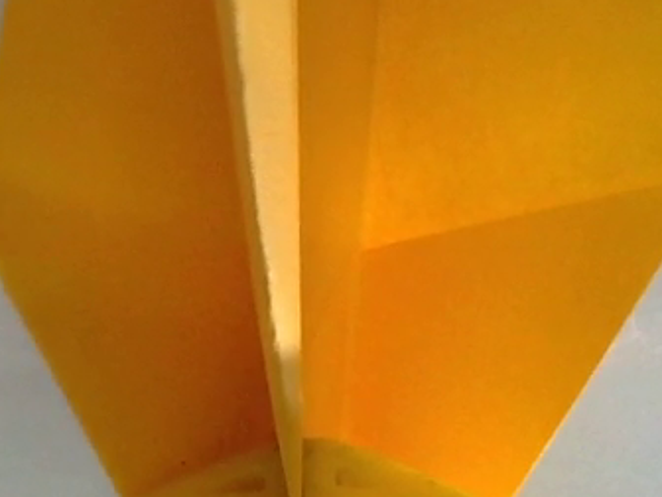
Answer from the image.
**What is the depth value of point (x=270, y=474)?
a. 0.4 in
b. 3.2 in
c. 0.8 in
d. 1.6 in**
b.

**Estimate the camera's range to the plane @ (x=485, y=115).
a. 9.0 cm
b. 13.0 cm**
a.

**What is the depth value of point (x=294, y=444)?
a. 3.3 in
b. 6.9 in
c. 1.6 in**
a.

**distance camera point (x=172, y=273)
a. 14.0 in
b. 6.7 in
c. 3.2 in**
c.

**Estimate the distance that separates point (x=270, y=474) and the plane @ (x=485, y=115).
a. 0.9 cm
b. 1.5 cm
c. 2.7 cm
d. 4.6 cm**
d.

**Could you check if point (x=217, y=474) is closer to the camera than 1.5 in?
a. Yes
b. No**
b.

